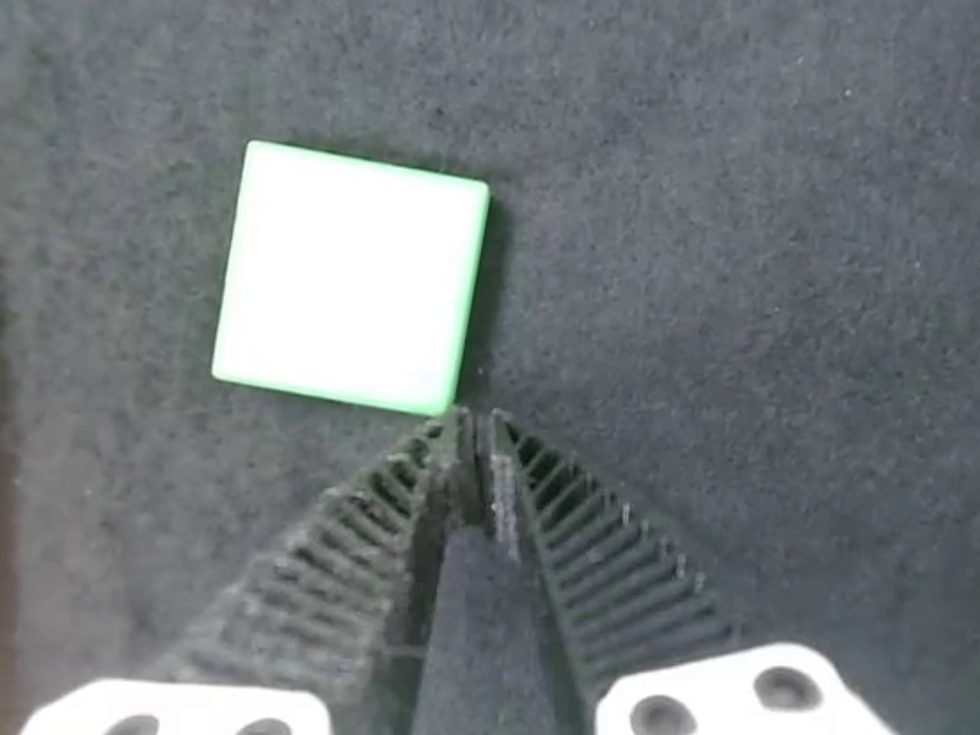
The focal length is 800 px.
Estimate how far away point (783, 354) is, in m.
0.132
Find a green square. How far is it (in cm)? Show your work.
Location: (352, 276)
Opposite edges: (229, 258), (470, 301)
Span in pixels = √((470 − 229)² + (301 − 258)²) = 245 px
True span ≈ 3.6 cm
Distance = focal length × true span / span in pixels = 800 × 3.6 / 245 = 11.8 cm
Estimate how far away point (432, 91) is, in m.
0.129
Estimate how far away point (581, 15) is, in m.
0.129
